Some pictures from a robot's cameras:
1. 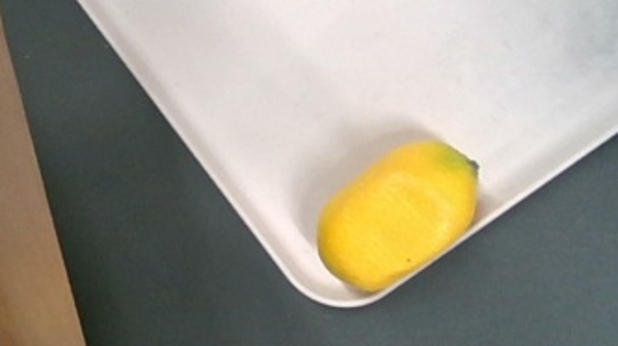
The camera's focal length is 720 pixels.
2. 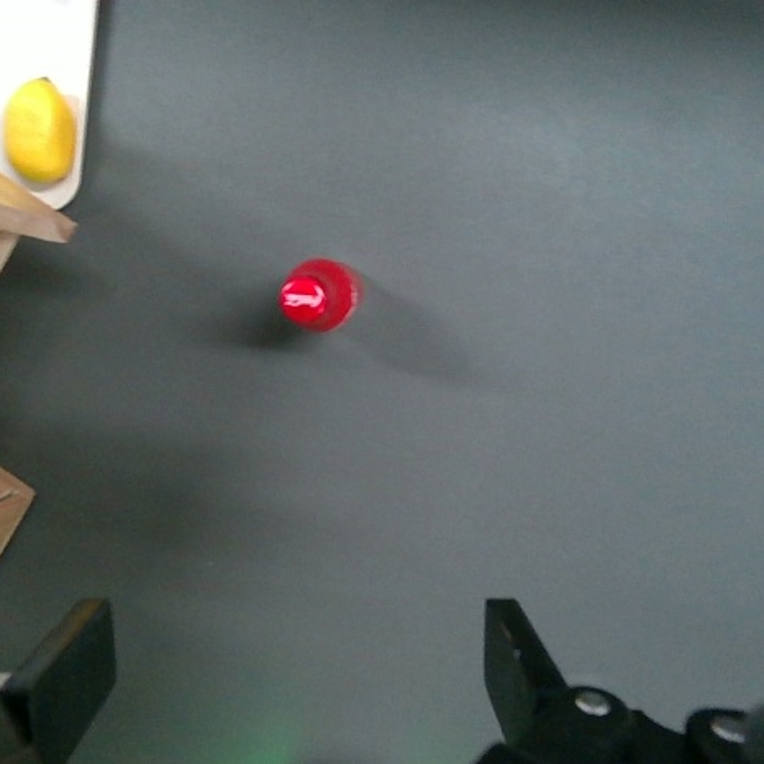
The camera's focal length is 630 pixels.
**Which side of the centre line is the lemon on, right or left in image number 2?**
left

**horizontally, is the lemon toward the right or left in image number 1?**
right

